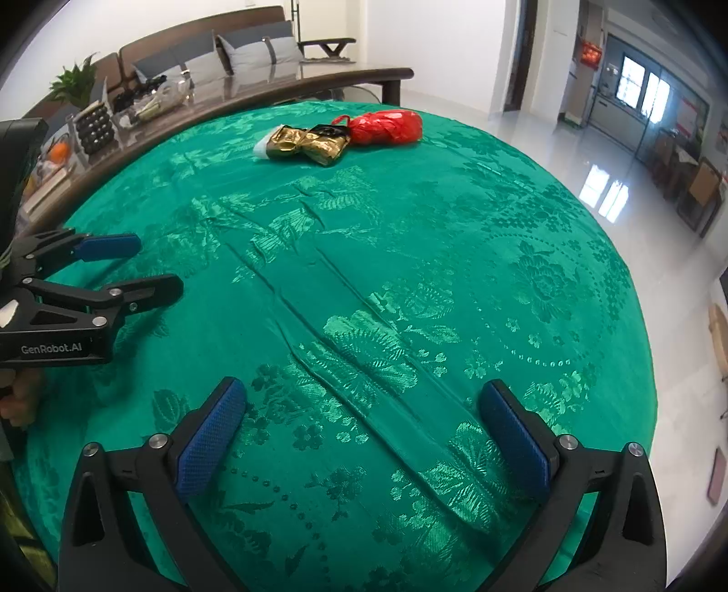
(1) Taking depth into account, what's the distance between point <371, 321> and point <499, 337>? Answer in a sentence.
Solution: As the crow flies, point <371, 321> to point <499, 337> is 64mm.
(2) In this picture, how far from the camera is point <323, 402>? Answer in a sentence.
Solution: From the lens, point <323, 402> is about 107mm away.
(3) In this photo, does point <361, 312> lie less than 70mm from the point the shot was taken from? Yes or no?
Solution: No.
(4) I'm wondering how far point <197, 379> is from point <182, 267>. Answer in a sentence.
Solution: Going straight from point <182, 267> to point <197, 379> covers 85mm.
